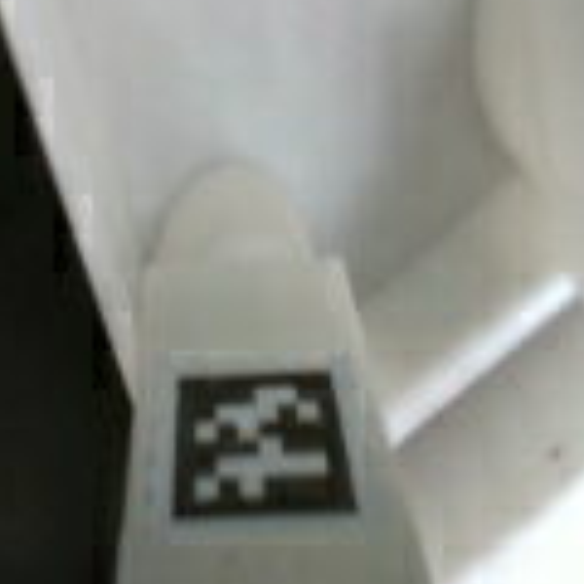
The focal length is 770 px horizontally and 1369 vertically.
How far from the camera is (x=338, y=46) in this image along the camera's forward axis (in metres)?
0.145

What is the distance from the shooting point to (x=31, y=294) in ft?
0.480

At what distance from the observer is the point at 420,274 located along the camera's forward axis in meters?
0.154

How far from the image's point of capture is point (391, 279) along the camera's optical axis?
157 mm

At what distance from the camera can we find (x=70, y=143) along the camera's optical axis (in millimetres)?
114

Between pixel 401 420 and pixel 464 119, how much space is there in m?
0.039

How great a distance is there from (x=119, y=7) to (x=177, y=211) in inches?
0.93

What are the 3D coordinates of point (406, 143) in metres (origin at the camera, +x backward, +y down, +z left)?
(-0.152, -0.016, -0.022)

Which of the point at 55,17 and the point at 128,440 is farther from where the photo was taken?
the point at 128,440

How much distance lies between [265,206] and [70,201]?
0.040m

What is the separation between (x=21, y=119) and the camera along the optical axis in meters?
0.139

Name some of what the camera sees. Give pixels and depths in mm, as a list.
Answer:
- flat white slab [250,36]: 142 mm

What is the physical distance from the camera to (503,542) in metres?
0.146

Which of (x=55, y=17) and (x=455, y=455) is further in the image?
(x=455, y=455)

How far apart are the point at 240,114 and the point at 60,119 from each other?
1.61 inches

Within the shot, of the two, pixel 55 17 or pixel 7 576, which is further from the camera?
pixel 7 576

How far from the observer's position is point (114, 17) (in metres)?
0.136

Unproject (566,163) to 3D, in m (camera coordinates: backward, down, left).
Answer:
(-0.124, -0.011, -0.042)
